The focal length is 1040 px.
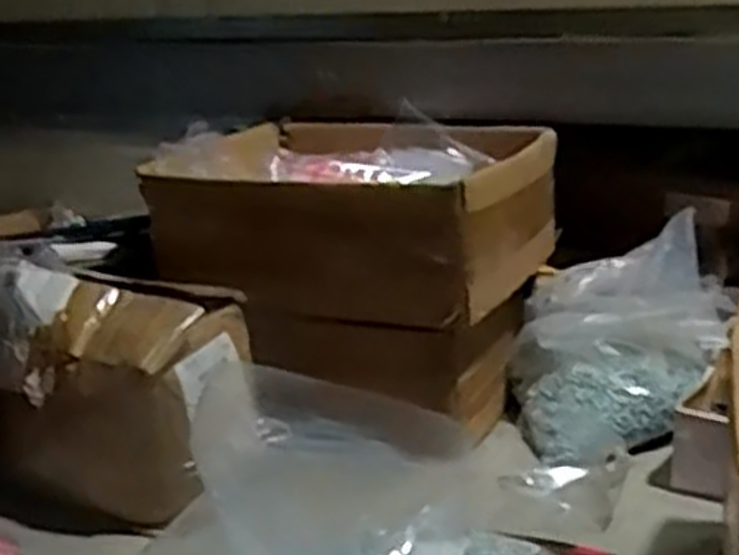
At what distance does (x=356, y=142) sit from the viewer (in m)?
1.07

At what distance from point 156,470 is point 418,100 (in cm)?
48.2

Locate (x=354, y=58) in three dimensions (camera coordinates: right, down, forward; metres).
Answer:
(-0.016, -0.226, 1.076)

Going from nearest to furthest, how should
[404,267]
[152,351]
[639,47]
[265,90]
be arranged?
[152,351] → [404,267] → [639,47] → [265,90]

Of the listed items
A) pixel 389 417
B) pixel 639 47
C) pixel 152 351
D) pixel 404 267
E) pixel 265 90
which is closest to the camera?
pixel 389 417

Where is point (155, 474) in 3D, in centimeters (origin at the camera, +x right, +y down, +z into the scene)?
(-15.7, 14.4, 75.7)

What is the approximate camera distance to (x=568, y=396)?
877 mm

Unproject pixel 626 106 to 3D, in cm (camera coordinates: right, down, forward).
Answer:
(24.8, -16.5, 101.3)

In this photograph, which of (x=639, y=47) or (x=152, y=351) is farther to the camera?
(x=639, y=47)

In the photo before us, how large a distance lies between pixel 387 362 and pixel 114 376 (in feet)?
0.74

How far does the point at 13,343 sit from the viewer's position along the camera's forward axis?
785 mm

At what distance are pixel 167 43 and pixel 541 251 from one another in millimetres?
478

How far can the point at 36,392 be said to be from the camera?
77.5cm

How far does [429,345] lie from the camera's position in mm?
852

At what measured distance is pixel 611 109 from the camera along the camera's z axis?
3.347 feet

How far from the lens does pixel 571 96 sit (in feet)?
3.35

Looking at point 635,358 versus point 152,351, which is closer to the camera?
point 152,351

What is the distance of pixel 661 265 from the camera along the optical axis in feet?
2.99

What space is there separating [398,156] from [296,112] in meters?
0.16

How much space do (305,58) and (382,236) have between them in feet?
1.15

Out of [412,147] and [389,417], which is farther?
[412,147]

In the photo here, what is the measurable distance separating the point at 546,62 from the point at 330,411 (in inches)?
22.67

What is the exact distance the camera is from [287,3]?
122.9 cm
